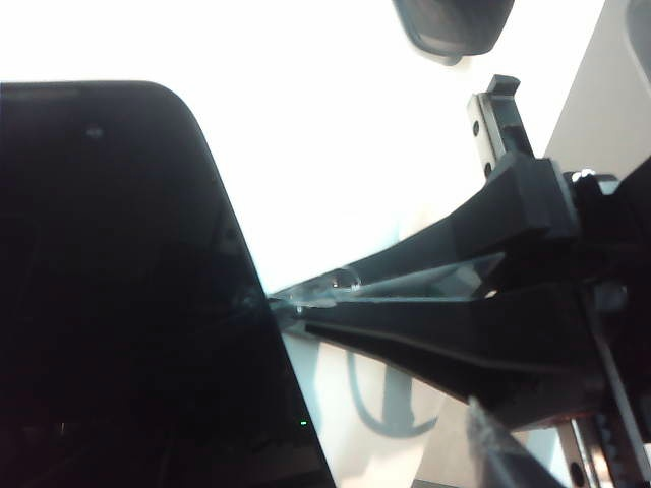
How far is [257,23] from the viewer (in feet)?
0.451

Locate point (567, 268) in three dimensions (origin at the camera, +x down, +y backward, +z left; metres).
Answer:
(0.007, -0.129, -0.065)

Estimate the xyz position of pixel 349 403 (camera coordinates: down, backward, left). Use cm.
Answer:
(5.4, -15.8, -0.5)

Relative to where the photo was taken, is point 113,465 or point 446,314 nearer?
point 113,465

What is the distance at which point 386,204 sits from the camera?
0.595 ft

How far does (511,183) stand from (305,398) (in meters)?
0.087

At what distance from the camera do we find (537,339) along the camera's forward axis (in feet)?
0.367

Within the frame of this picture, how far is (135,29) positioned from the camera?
0.358 feet

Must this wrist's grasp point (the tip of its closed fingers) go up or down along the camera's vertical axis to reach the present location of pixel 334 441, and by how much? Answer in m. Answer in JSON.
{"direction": "down", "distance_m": 0.027}

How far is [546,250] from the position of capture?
12.9cm

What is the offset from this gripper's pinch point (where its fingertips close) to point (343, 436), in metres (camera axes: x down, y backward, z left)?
(0.026, -0.060, -0.012)

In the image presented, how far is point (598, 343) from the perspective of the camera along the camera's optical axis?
0.107 meters

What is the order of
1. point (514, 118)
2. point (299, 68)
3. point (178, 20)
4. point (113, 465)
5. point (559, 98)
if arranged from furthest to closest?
1. point (559, 98)
2. point (514, 118)
3. point (299, 68)
4. point (178, 20)
5. point (113, 465)

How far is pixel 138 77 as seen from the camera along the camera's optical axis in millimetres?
109

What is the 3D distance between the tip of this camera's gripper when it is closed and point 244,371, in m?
0.026

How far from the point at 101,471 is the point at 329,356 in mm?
76

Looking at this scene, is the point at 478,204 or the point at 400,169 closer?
the point at 478,204

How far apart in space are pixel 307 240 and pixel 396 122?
7.3 centimetres

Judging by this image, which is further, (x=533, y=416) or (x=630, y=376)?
(x=533, y=416)

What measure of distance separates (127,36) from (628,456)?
0.155 meters

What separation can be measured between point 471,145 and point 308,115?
11.9 centimetres

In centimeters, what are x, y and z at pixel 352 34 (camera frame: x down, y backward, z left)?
(-7.8, -17.1, -0.7)

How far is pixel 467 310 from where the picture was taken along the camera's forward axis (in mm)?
118

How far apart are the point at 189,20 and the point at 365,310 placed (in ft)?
0.293

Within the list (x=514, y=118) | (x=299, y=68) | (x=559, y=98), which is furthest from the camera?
(x=559, y=98)

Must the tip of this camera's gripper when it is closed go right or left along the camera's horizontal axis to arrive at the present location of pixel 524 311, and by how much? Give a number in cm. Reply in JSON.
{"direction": "right", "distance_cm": 5.6}

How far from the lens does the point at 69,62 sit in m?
0.097
